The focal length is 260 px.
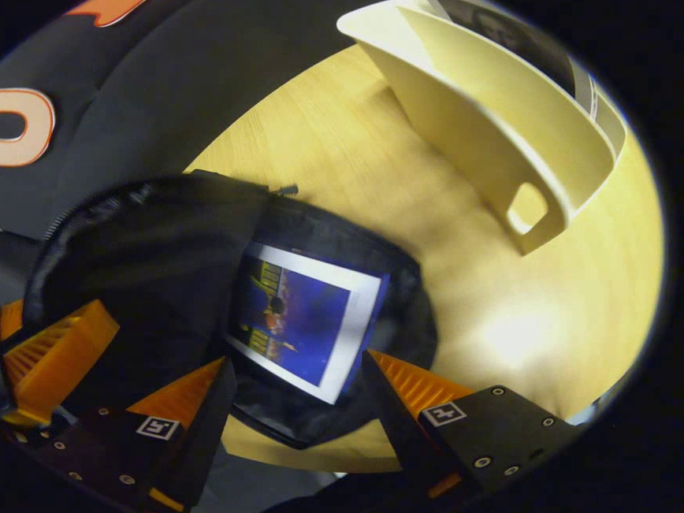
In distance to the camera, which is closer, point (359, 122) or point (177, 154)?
point (359, 122)

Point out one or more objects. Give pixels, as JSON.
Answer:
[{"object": "blue cover", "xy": [302, 319]}, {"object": "cream bookshelf", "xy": [488, 123]}]

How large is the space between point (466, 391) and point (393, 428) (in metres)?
0.037

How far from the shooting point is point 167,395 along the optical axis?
77 mm

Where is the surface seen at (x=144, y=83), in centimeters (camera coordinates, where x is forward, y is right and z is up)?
(21.0, -28.5, 32.4)

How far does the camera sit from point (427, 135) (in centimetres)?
24.8

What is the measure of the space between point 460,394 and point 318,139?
1.206 ft

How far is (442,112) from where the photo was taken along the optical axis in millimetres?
161

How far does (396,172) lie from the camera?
0.921 feet

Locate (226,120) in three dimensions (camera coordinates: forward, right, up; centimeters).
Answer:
(40.8, -21.8, 32.0)

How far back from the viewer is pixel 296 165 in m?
0.345

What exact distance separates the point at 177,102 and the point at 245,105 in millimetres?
137

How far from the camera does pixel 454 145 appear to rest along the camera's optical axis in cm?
20.2

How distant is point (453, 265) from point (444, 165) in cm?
12.4

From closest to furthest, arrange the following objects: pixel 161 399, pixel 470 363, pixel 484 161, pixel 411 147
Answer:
pixel 161 399
pixel 484 161
pixel 470 363
pixel 411 147

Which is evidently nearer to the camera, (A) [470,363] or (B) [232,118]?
(A) [470,363]

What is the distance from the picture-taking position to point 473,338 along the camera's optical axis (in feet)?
0.759

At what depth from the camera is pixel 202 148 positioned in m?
0.456
